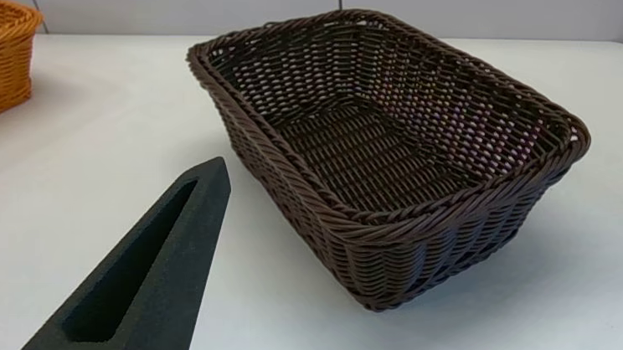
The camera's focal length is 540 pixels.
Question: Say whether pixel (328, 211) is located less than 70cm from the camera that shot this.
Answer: yes

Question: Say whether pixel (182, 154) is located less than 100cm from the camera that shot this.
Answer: yes

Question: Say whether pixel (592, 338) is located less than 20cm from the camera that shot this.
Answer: no

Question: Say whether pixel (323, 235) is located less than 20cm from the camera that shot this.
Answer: no

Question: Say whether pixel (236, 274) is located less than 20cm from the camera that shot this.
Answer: no

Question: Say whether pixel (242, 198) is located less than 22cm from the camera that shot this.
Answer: no

